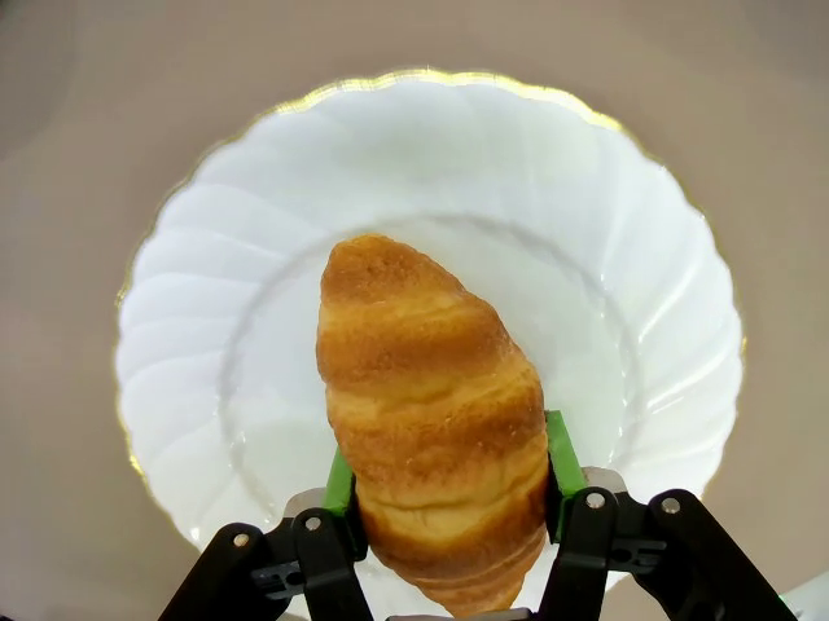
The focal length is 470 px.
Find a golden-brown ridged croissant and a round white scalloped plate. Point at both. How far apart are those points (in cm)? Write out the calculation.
Golden-brown ridged croissant: pixel (429, 388), depth: about 11.1 cm
Round white scalloped plate: pixel (636, 259), depth: about 12.9 cm
Difference across the image: about 7.1 cm
Depth difference = 12.9 - 11.1 = 1.8 cm
Distance = sqrt(difference across the image^2 + depth difference^2) = sqrt(7.1^2 + 1.8^2) = 7.3 cm
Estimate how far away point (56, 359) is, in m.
0.15
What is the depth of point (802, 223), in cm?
13.3
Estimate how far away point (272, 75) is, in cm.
12.2
